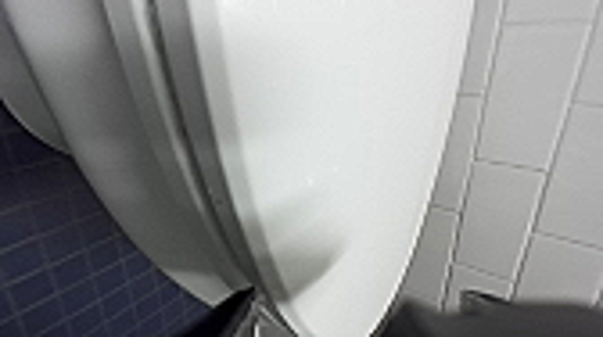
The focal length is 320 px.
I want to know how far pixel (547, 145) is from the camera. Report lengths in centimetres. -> 37.8 cm or so.
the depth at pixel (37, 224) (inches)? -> The camera is 17.6 in from pixel (37, 224).
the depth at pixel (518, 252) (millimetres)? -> The camera is 425 mm from pixel (518, 252).
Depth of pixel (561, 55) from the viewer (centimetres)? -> I'd say 35.0 cm.
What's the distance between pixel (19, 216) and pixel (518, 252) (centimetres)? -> Roughly 66.7 cm in a straight line.
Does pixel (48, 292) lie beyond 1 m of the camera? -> No
